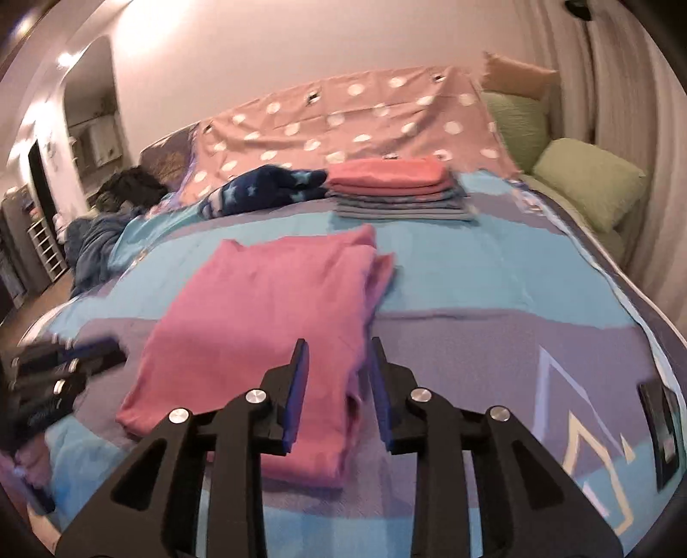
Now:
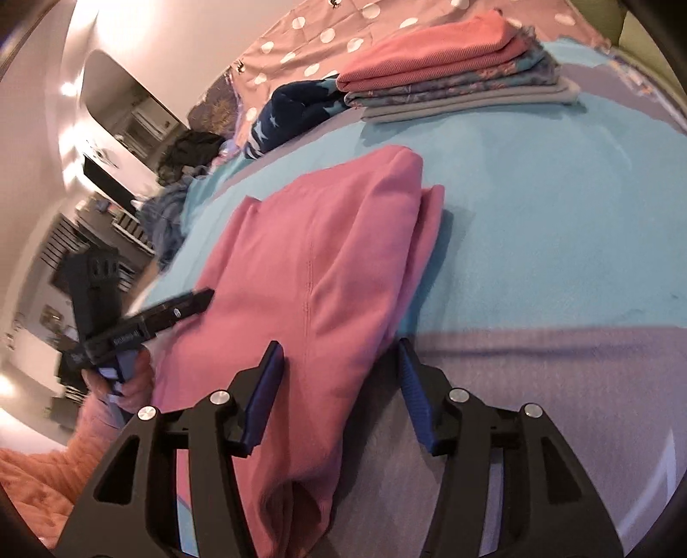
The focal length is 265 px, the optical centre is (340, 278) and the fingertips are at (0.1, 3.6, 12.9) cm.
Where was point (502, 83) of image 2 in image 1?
[428, 205]
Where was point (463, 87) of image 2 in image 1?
[403, 204]
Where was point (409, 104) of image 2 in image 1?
[367, 208]
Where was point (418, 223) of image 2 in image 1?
[371, 283]
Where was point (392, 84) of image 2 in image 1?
[362, 193]
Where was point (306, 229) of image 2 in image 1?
[297, 272]
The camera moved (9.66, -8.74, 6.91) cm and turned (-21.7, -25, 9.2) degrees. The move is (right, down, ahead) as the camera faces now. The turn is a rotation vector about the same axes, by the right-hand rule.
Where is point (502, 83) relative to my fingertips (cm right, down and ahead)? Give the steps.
In image 1: (428, 205)
Lens distortion: too large to triangulate
Estimated depth ≈ 15.1 cm
Right of the camera ≈ 14.3 cm
Down from the camera ≈ -17.2 cm
From the fingertips = (right, down, depth) - fingertips = (14.3, -17.2, 15.1) - (0.1, 3.6, 12.9) = (14.2, -20.8, 2.2) cm
Between the fingers? no
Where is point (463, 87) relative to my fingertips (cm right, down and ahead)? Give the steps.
In image 1: (403, 204)
Lens distortion: too large to triangulate
Estimated depth ≈ 17.2 cm
Right of the camera ≈ 11.1 cm
Down from the camera ≈ -17.2 cm
From the fingertips = (right, down, depth) - fingertips = (11.1, -17.2, 17.2) - (0.1, 3.6, 12.9) = (11.0, -20.8, 4.3) cm
Between the fingers? no
